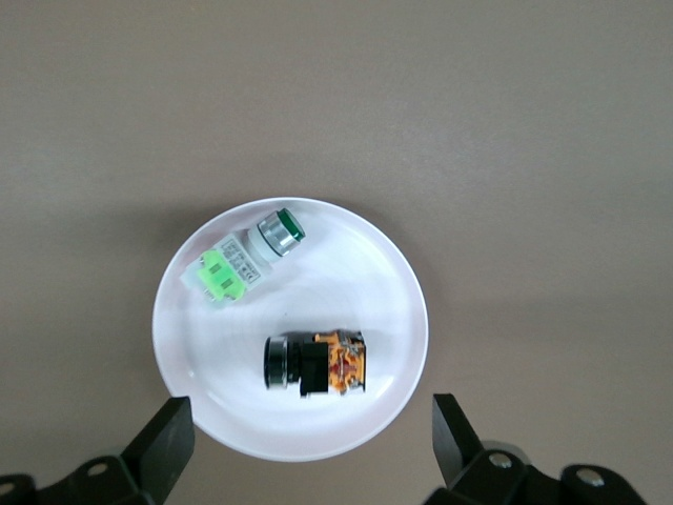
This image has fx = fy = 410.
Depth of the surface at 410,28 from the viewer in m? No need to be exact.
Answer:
Approx. 0.26 m
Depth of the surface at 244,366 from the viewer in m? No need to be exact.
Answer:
Approx. 0.29 m
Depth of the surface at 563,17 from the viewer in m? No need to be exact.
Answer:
Approx. 0.26 m
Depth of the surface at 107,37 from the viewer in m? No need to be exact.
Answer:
Approx. 0.26 m
